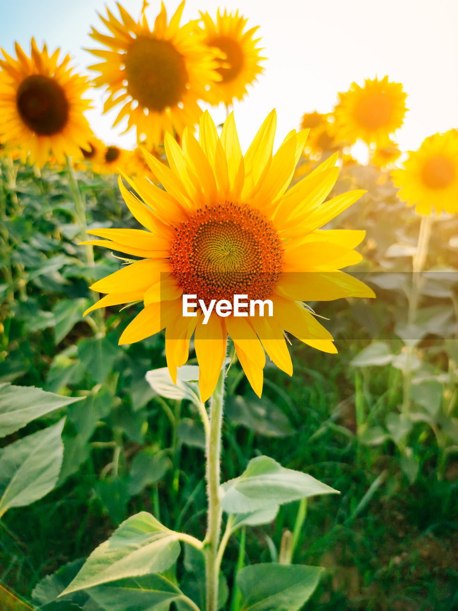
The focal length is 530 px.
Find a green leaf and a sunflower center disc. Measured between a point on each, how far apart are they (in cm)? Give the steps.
Green leaf: pixel (130, 553), depth ≈ 37.0 cm
Sunflower center disc: pixel (226, 254), depth ≈ 38.5 cm
Offset in the image plane ≈ 22.2 cm
Depth offset = 38.5 - 37.0 = 1.5 cm
Total distance = sqrt(offset in the image plane^2 + depth offset^2) = sqrt(22.2^2 + 1.5^2) = 22.3 cm
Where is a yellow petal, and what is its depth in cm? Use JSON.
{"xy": [320, 286], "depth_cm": 36.0}
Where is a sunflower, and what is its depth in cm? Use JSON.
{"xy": [231, 250], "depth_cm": 38.6}
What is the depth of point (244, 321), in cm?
36.7
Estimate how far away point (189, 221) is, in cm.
38.4
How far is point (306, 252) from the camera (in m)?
0.36
